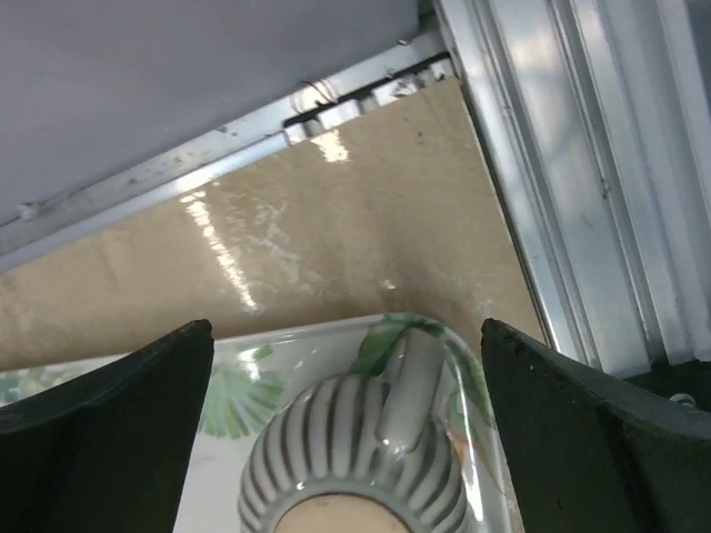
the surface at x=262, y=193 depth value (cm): 23.2
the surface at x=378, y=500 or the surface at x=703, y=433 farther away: surface at x=378, y=500
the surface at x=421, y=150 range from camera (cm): 21.7
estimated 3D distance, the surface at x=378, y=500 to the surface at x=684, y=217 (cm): 17.1
